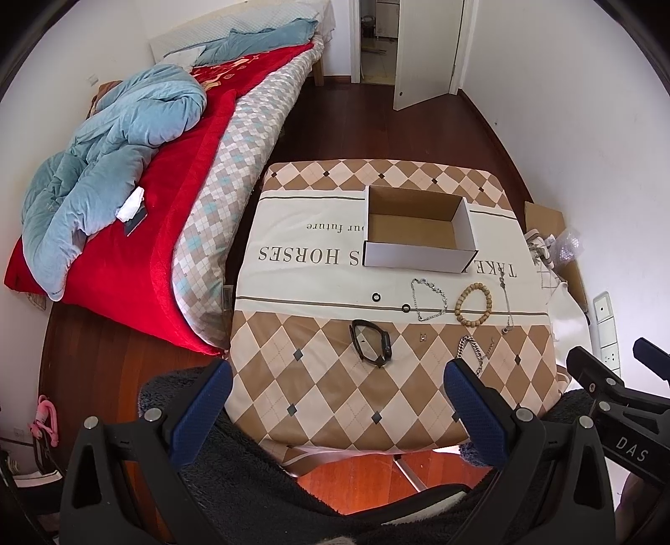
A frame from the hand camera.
**Question:** Depth of the surface at <530, 391> from the viewer? Reply in plain English.
**Answer:** Looking through the camera, the surface at <530, 391> is about 31.5cm away.

**Question:** From the camera, how far is the surface at <397, 155>? Reply in plain English.
**Answer:** The surface at <397, 155> has a depth from the camera of 121.8cm.

**Question:** What's the range from the camera to the surface at <199, 392>? Reply in plain English.
**Answer:** The surface at <199, 392> sits 7.9cm from the camera.

**Question:** What depth does the camera see the surface at <379, 217> at? Reply in plain English.
**Answer:** The estimated depth of the surface at <379, 217> from the camera is 46.6cm.

